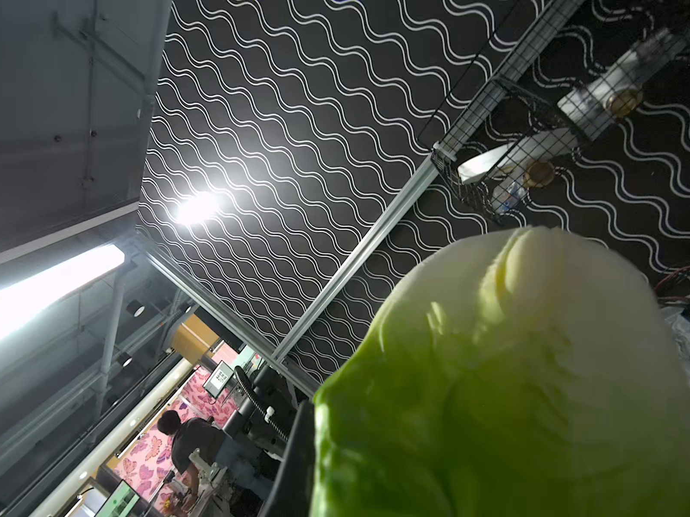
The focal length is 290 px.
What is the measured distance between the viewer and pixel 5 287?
21.79 inches

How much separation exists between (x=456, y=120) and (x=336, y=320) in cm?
48.8

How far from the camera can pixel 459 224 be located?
1.797 feet

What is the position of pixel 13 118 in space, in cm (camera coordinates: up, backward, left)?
(103.4, -205.8, 263.2)

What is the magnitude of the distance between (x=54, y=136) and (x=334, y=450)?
144.66 inches

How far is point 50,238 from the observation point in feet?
6.370

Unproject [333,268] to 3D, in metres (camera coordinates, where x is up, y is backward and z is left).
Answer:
(-0.020, -0.667, 0.031)

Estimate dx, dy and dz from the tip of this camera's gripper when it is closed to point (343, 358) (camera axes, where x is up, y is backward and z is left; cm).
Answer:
(-20.3, -69.7, 0.1)

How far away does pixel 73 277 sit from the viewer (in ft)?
2.106

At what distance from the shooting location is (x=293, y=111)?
0.536 metres

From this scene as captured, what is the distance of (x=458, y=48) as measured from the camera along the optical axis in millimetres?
433

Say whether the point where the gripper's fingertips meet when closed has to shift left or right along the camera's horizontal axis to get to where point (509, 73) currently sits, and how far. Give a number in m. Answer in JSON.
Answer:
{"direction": "right", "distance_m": 0.232}

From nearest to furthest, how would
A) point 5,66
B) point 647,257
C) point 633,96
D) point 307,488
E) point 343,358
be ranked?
point 307,488
point 633,96
point 647,257
point 343,358
point 5,66

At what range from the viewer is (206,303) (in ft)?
2.691

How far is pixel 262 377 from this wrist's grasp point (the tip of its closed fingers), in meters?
0.347

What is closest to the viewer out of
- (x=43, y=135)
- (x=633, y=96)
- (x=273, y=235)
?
(x=633, y=96)

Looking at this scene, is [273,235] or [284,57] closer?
[284,57]

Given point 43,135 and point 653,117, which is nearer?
point 653,117

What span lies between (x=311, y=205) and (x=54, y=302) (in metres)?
0.631

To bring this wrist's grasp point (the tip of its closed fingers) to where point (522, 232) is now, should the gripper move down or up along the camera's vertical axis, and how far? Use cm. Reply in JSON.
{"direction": "up", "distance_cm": 5.7}

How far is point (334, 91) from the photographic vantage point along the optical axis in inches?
19.76

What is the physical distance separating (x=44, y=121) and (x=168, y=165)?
2.812 metres

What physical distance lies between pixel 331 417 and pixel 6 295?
0.849 m

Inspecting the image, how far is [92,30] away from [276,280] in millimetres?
2918

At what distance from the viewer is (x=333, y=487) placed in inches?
2.47

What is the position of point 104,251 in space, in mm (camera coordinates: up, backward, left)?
(16, -709, 633)

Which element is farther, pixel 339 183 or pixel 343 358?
pixel 343 358
